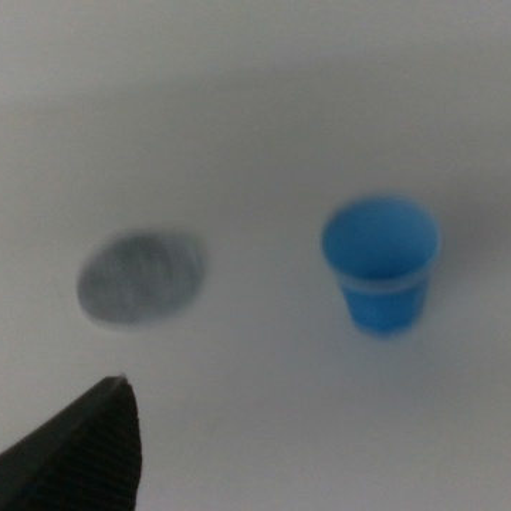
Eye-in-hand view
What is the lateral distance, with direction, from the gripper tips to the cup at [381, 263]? That's 45mm right.
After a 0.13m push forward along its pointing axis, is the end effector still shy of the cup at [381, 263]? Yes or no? yes
